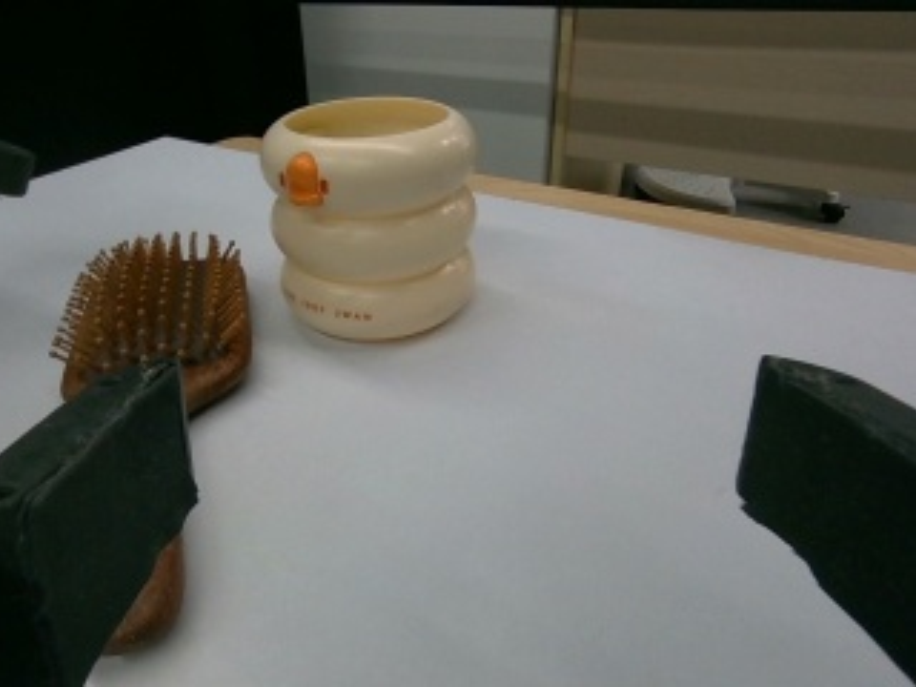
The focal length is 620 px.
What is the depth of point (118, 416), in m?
0.07
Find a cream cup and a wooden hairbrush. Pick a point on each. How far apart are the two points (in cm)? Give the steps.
Cream cup: at (364, 156), depth ≈ 25.7 cm
Wooden hairbrush: at (156, 304), depth ≈ 29.6 cm
Offset across the image ≈ 11.8 cm
Depth offset = 29.6 - 25.7 = 3.9 cm
Total distance = sqrt(offset across the image^2 + depth offset^2) = sqrt(11.8^2 + 3.9^2) = 12.4 cm
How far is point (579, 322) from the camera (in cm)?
31.9
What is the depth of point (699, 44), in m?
1.24
